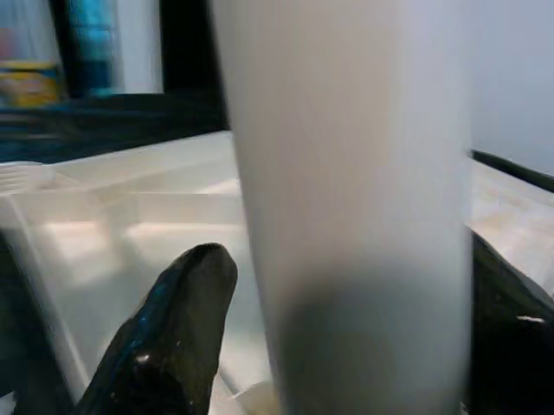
nearer of the surface at <368, 239> and the surface at <175, 269>	The surface at <368, 239>.
the surface at <499, 312> camera distance	5.8 centimetres.
the surface at <498, 267> camera distance	6.5 centimetres.
estimated depth of the surface at <282, 271>	6.8 centimetres.
